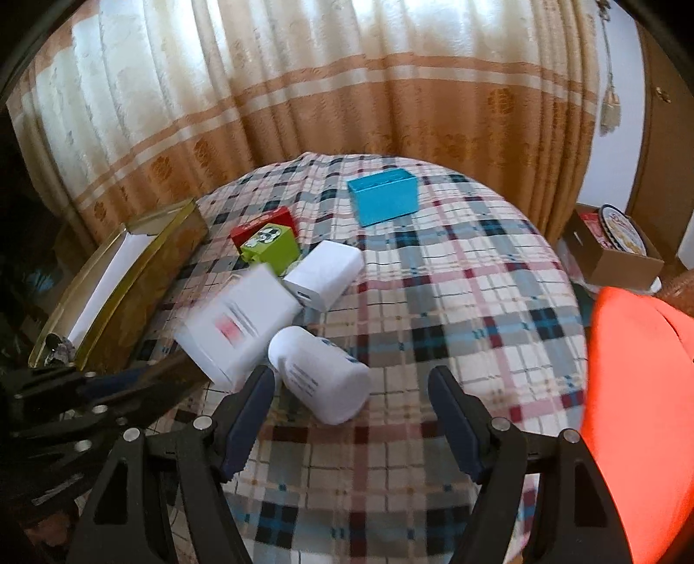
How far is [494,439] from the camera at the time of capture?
0.212 ft

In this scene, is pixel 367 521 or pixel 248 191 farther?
pixel 248 191

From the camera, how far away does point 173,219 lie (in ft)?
0.804

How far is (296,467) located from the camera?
11.7 centimetres

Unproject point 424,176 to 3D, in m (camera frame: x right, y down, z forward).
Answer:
(0.093, -0.152, 0.297)

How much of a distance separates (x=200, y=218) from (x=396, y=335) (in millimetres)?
284

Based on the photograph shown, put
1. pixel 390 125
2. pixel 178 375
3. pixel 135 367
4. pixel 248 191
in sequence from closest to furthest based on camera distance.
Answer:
pixel 178 375, pixel 135 367, pixel 248 191, pixel 390 125

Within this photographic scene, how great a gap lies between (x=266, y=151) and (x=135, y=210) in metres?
0.524

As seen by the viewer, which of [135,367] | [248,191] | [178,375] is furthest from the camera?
[248,191]

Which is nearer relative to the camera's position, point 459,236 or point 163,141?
point 459,236

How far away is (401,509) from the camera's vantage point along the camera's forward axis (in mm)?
91

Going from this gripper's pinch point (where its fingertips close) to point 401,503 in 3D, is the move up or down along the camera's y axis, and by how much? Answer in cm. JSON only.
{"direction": "down", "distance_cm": 5.6}

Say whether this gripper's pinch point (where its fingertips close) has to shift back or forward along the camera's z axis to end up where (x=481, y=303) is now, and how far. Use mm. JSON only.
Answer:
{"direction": "forward", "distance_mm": 32}

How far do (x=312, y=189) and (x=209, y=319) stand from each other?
249 millimetres

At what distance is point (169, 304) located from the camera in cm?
23.3

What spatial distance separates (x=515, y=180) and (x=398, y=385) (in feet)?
2.288

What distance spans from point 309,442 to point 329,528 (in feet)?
0.162

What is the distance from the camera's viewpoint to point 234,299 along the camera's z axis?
145 millimetres

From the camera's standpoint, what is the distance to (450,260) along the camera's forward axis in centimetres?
19.5

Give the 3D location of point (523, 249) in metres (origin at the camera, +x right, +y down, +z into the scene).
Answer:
(0.143, -0.041, 0.184)

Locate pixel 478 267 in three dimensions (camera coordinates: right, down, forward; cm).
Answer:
(9.7, -2.4, 18.3)

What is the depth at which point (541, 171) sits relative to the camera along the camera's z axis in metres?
0.493

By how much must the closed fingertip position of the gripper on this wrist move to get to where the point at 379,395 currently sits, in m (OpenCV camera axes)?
(0.015, 0.016, 0.009)

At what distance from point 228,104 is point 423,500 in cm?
72.1

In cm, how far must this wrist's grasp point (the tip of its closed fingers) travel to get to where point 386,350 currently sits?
3.6

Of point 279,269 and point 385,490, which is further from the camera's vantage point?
point 279,269

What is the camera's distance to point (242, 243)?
0.786 feet
